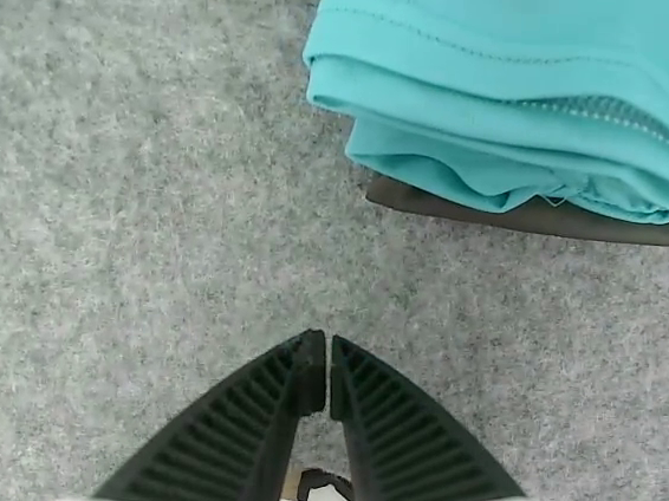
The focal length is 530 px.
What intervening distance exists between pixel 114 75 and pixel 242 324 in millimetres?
100

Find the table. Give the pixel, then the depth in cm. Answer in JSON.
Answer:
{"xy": [116, 213], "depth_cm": 20.2}

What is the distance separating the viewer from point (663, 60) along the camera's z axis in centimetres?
13.2

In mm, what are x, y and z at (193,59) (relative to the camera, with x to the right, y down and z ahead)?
(-49, -67, 192)

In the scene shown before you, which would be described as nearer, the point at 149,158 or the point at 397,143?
the point at 397,143

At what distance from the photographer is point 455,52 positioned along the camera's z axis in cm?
13.6

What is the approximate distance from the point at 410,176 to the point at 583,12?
0.06 metres

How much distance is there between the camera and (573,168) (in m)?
0.13

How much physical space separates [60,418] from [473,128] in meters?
0.19

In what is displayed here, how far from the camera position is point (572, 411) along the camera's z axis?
213mm

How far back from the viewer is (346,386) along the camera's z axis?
114 mm

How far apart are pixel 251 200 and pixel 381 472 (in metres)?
0.13

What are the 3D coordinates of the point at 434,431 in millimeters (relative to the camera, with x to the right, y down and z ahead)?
(18, 33, 96)

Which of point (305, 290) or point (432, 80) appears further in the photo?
point (305, 290)

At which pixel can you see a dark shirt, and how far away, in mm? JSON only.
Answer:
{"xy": [507, 218], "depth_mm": 170}

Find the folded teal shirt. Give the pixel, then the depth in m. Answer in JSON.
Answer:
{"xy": [540, 95], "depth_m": 0.131}

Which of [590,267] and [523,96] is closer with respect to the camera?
[523,96]

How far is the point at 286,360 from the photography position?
122 millimetres

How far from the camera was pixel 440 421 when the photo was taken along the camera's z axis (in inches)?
3.87

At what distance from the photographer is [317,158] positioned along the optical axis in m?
0.20
